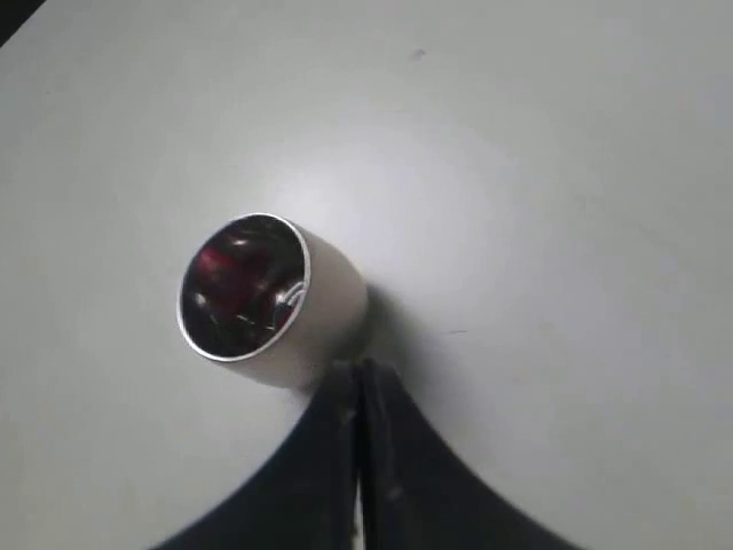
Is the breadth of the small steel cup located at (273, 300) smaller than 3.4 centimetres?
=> no
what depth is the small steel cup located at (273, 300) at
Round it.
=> The depth is 29 centimetres.
